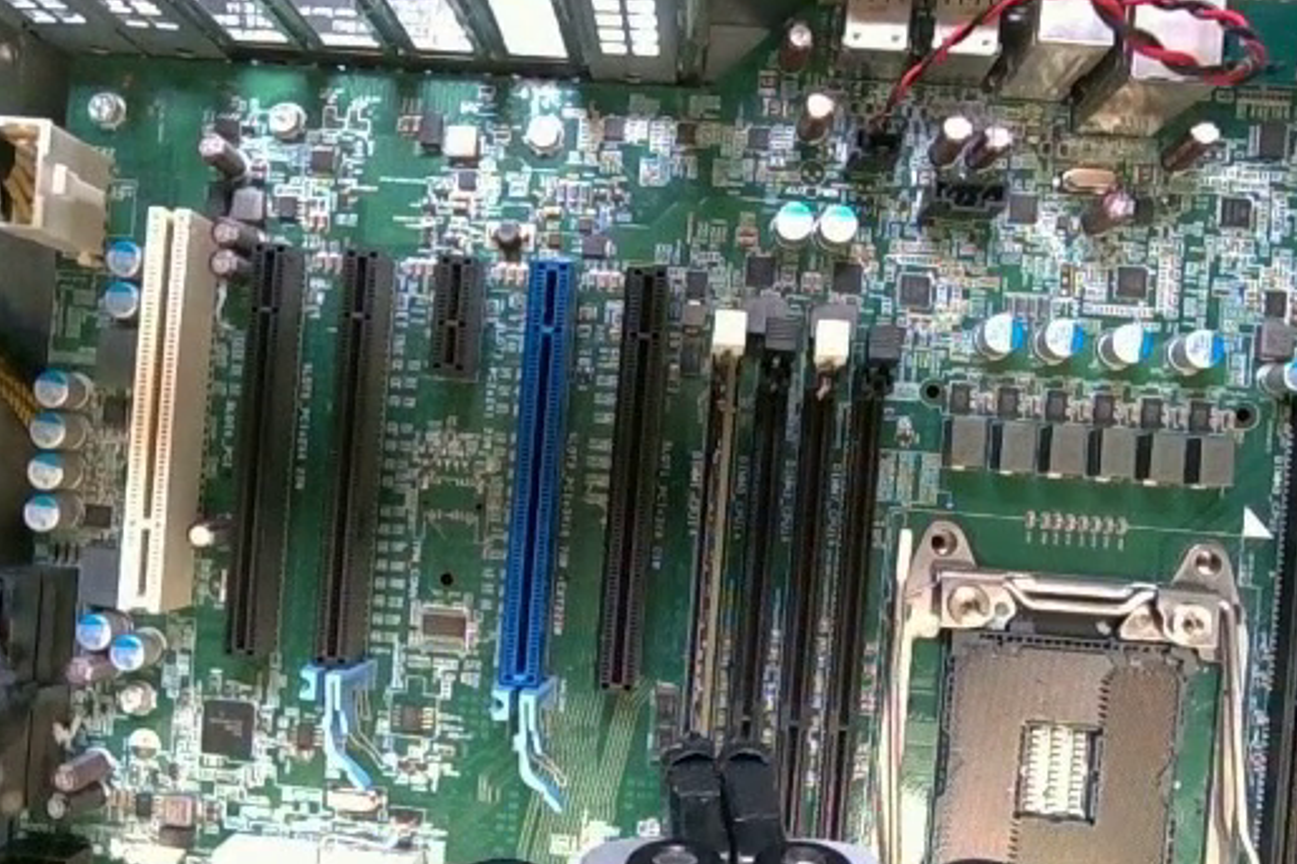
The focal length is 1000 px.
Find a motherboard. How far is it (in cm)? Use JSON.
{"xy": [515, 437], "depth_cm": 21.3}
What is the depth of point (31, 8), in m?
0.20
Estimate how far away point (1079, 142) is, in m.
0.21
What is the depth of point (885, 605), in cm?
21.3
